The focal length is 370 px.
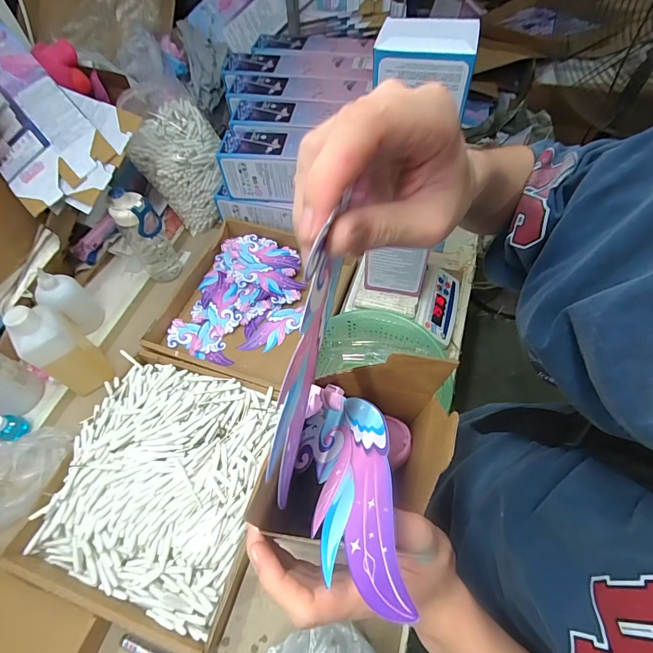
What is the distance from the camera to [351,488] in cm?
21.3

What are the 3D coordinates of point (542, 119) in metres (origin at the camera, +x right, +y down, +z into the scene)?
(0.744, -0.712, 1.275)

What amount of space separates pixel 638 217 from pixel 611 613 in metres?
0.225

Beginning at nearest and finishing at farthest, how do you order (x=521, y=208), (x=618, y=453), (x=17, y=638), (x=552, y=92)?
1. (x=618, y=453)
2. (x=521, y=208)
3. (x=17, y=638)
4. (x=552, y=92)

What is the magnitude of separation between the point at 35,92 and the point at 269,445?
2.608ft

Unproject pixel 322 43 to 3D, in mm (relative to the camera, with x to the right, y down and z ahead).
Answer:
(-11, -769, 1007)

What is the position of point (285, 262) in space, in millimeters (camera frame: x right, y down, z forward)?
(-95, -150, 869)

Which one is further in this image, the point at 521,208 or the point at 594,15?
the point at 594,15

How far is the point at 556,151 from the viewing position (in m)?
0.336

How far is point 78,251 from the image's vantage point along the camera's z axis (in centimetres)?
88.1

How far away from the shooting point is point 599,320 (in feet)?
0.660

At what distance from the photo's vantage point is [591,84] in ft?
3.915

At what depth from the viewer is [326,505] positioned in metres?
0.220

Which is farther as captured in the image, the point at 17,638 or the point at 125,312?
the point at 125,312

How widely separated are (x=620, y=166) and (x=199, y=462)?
627 mm

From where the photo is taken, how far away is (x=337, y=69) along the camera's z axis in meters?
0.922

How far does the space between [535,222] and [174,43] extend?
47.14 inches

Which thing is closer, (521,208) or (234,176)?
(521,208)

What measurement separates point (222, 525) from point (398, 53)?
663mm

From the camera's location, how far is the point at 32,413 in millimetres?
737

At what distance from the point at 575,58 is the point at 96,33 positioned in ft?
5.004

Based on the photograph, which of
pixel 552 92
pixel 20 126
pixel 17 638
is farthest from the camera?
pixel 552 92

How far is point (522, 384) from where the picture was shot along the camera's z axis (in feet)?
4.864
